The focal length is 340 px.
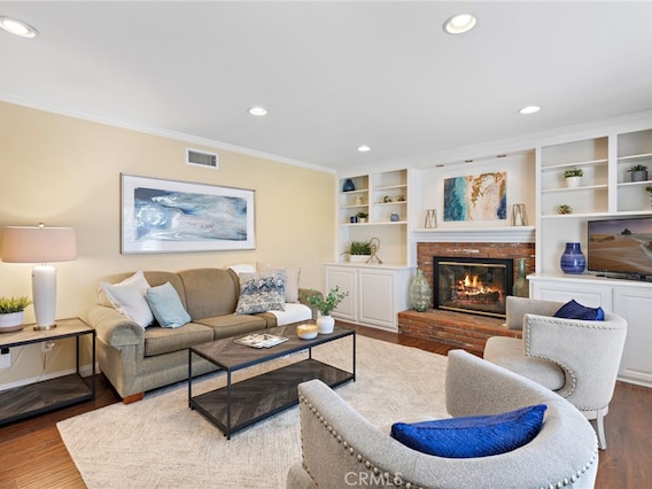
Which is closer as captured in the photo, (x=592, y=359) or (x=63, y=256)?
(x=592, y=359)

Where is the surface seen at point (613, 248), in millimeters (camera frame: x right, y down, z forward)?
(2763, 38, 3218)

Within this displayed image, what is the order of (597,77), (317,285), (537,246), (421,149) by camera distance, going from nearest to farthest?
(597,77) < (537,246) < (421,149) < (317,285)

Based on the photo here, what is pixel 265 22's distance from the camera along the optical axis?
1.86m

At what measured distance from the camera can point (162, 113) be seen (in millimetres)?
3204

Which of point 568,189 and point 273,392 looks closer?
point 273,392

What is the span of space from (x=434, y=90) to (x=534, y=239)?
7.78ft

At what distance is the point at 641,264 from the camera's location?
120 inches

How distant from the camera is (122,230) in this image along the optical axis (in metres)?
3.47

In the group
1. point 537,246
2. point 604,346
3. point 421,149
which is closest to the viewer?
point 604,346

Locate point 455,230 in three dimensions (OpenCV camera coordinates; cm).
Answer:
(173, -19, 453)

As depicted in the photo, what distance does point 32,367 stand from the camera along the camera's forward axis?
118 inches

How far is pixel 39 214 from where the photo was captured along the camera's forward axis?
3.01m

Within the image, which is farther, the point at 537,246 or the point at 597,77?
the point at 537,246

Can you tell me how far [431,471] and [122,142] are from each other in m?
3.84

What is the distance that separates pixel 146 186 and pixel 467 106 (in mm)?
3221

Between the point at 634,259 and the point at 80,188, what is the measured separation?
202 inches

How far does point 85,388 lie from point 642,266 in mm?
4895

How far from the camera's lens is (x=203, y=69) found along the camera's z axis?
2.38 metres

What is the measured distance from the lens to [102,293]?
10.5 ft

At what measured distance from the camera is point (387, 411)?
98.4 inches

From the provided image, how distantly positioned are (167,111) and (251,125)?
30.8 inches

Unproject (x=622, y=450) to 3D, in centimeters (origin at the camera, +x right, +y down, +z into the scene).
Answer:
(178, 124, 201)
